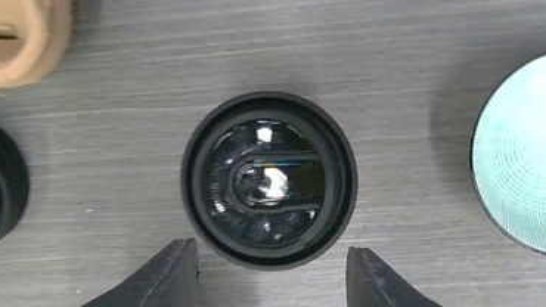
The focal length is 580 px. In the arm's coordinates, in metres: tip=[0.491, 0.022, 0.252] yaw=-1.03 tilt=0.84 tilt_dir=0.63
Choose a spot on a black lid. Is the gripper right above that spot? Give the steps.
Black lid: pixel (269, 166)
Spot straight below the gripper: (299, 215)
Offset right in the image ≈ -0.015 m
Offset up in the image ≈ 0.023 m
Image right, in the arm's axes = (cos(yaw), sin(yaw)) = (cos(-1.03), sin(-1.03)) = (0.515, -0.857)
Image up, in the arm's axes = (-sin(yaw), cos(yaw)) = (0.857, 0.515)
Move = offset right × image right + offset up × image up = -0.015 × (0.515, -0.857) + 0.023 × (0.857, 0.515) = (0.012, 0.025) m
New position = tip + move = (0.491, 0.022) + (0.012, 0.025) = (0.503, 0.047) m
Distance to move = √(0.012² + 0.025²) = 0.028 m
Lined up (within 0.02 m)? 0.028 ≥ 0.02, so no
